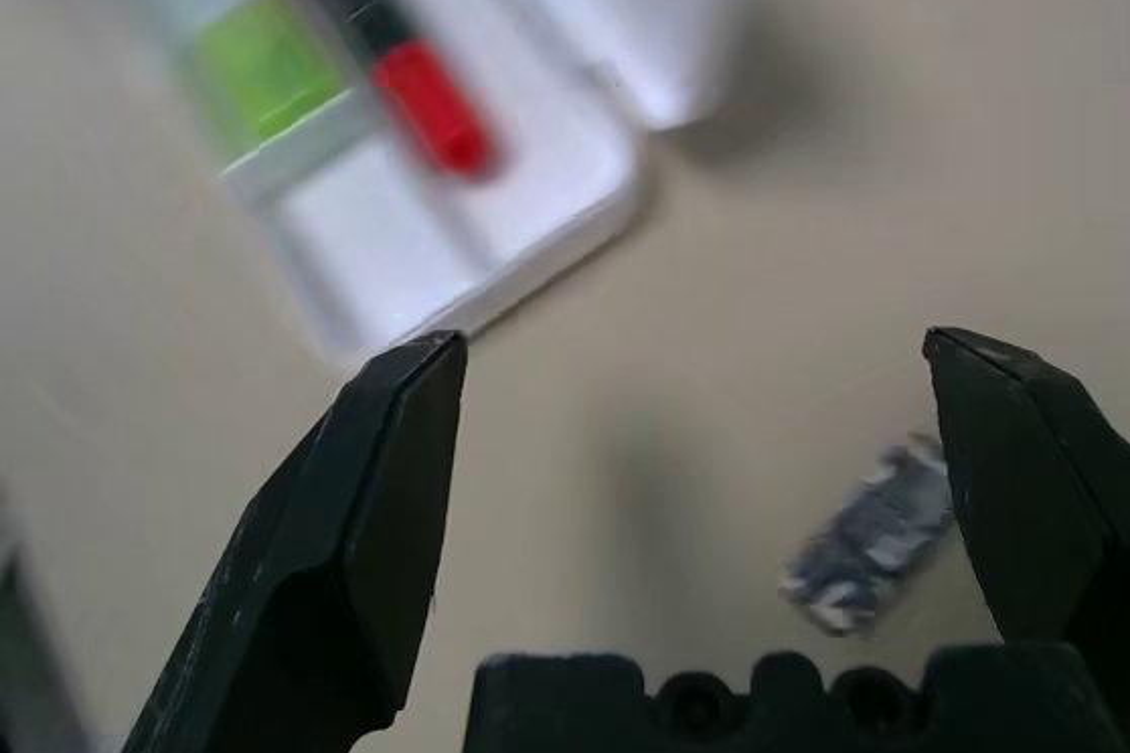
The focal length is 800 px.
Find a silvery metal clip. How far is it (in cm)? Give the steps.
Pixel: (875, 537)
Endpoints: (844, 504), (919, 565)
Apparent span = √((919 − 844)² + (565 − 504)²) = 97 px
True span ≈ 1.8 cm
Distance = focal length × true span / apparent span = 800 × 1.8 / 97 = 14.8 cm
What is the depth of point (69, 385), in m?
0.187
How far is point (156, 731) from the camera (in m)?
0.062
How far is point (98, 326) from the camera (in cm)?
19.1
